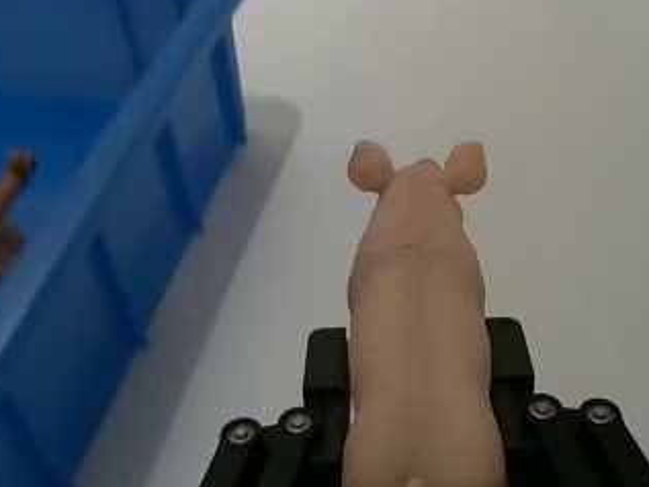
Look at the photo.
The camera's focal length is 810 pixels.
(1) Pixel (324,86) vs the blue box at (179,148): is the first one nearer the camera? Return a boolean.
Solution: false
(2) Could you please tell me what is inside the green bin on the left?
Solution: The bin is blue, not green; something brown is inside.
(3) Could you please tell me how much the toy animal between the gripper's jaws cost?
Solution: Sorry, the photo can't show its price.
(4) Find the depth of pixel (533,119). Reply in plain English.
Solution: I'd estimate 12.3 inches.
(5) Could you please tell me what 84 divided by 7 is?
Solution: It's 12.
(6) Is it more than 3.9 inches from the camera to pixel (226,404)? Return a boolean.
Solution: true
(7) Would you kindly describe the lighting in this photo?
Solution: The lighting is rather dim and soft, with a shadow falling beside the bin.
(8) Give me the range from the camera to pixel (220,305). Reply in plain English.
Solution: It's about 10.5 inches away.
